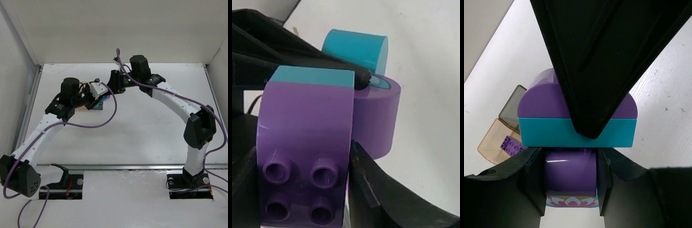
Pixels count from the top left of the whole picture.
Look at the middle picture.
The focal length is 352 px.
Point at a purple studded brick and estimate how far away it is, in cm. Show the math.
Pixel: (304, 143)
Endpoints: (256, 145), (349, 152)
Size in the image = sqrt((349 - 256)^2 + (152 - 145)^2) = 93 px
True size: about 3.2 cm
Distance from the camera = focal length * true size / size in the image = 352 * 3.2 / 93 = 12.1 cm
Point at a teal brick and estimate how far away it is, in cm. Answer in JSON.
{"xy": [313, 76], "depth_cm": 13.2}
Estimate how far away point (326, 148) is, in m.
0.118
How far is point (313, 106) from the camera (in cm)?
11.9
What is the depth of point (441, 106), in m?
0.389
